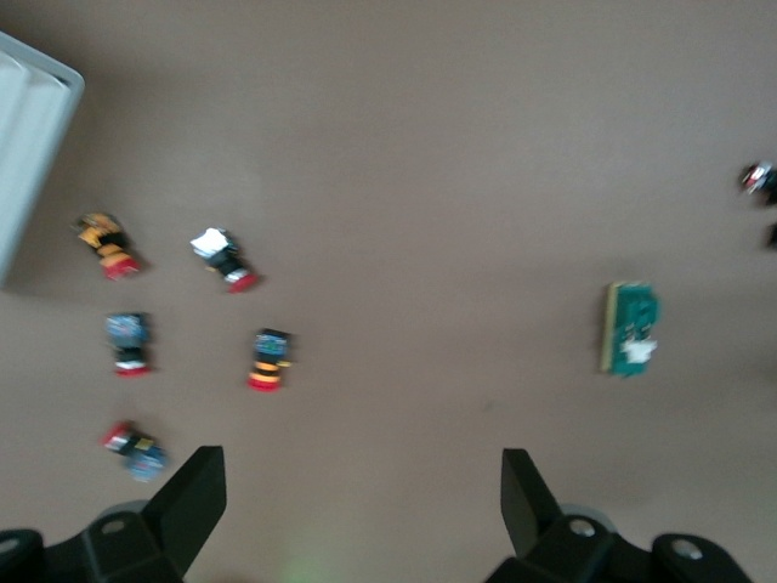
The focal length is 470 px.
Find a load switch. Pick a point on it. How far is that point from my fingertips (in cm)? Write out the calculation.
Where the fingertips would meet: at (362, 474), depth ~ 16.4 cm
Load switch: at (631, 329), depth ~ 60.1 cm
Ahead = object depth - fingertip depth = 60.1 - 16.4 = 43.7 cm
Right of the fingertips ~ 31.8 cm
Down from the fingertips ~ -2.0 cm
Straight-line distance = sqrt(ahead**2 + right**2 + down**2) = sqrt(43.7**2 + 31.8**2 + (-2.0)**2) = 54.1 cm
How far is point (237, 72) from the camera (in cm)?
55.6
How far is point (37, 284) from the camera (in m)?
0.582
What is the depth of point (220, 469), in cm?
15.8
